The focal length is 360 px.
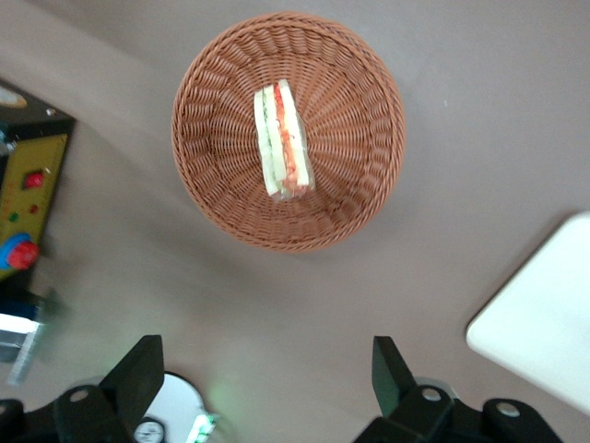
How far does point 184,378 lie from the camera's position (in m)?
0.670

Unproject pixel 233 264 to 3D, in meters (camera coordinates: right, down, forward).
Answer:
(-0.103, 0.061, 0.576)

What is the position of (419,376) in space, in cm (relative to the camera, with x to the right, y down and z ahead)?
(21.5, 26.3, 62.6)

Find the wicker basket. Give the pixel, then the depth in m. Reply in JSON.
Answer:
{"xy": [359, 176], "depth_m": 0.497}

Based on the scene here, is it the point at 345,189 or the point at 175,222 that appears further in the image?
the point at 175,222

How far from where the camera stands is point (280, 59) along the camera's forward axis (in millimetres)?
454

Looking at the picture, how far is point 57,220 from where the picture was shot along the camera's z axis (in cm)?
57.2

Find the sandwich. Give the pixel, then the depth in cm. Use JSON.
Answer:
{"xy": [280, 140], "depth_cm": 40.6}

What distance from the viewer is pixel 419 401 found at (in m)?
0.101

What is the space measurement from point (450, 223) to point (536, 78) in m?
0.212

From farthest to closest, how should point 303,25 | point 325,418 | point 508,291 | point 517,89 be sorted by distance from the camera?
point 325,418, point 508,291, point 517,89, point 303,25

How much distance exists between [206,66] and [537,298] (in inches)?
23.00

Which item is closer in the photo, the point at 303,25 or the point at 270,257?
the point at 303,25

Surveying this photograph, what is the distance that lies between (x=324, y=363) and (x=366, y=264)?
207 mm

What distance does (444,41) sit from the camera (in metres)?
0.443

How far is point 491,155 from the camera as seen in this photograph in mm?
486

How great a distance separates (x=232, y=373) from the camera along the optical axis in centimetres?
65.7

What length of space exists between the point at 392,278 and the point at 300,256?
0.490 feet

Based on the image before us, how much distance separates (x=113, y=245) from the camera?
58.0 centimetres
